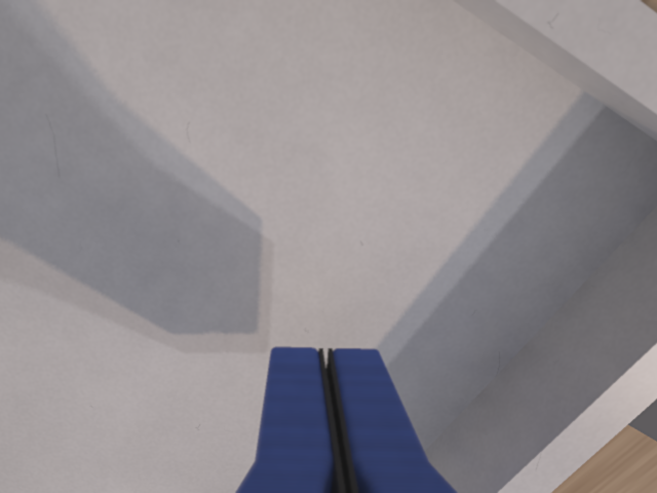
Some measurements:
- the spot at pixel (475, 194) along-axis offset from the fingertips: 1.7 centimeters
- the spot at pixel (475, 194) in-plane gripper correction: right 2.5 centimeters, up 2.9 centimeters
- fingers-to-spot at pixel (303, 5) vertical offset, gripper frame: up 5.7 centimeters
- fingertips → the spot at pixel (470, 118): 5.0 centimeters
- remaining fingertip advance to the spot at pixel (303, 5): 1.6 centimeters
